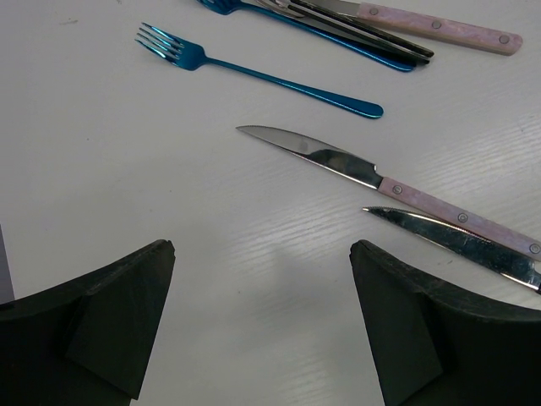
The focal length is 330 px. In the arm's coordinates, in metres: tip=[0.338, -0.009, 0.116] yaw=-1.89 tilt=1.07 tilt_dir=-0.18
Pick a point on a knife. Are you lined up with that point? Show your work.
Knife: at (476, 249)
Where the gripper would land if it went straight down: (299, 250)
Error right in the image ≈ 0.120 m
Error up in the image ≈ -0.001 m
Image right, in the arm's axes = (cos(yaw), sin(yaw)) = (cos(-1.89), sin(-1.89)) = (-0.314, -0.949)
Image up, in the arm's axes = (-sin(yaw), cos(yaw)) = (0.949, -0.314)
Move = error right × image right + error up × image up = 0.120 × (-0.314, -0.949) + (-0.001) × (0.949, -0.314) = (-0.039, -0.114) m
Target = tip + move = (0.338, -0.009) + (-0.039, -0.114) = (0.299, -0.123) m
Length of the move = √((-0.039)² + (-0.114)²) = 0.120 m
Lined up (within 0.02 m)? 0.120 ≥ 0.02, so no
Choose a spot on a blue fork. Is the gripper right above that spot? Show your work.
Blue fork: at (187, 55)
Where the gripper would land if it went straight down: (299, 250)
Error right in the image ≈ -0.091 m
Error up in the image ≈ 0.168 m
Image right, in the arm's axes = (cos(yaw), sin(yaw)) = (cos(-1.89), sin(-1.89)) = (-0.314, -0.949)
Image up, in the arm's axes = (-sin(yaw), cos(yaw)) = (0.949, -0.314)
Move = error right × image right + error up × image up = -0.091 × (-0.314, -0.949) + 0.168 × (0.949, -0.314) = (0.188, 0.034) m
Target = tip + move = (0.338, -0.009) + (0.188, 0.034) = (0.526, 0.025) m
Length of the move = √(0.188² + 0.034²) = 0.191 m
Lined up (within 0.02 m)? 0.191 ≥ 0.02, so no
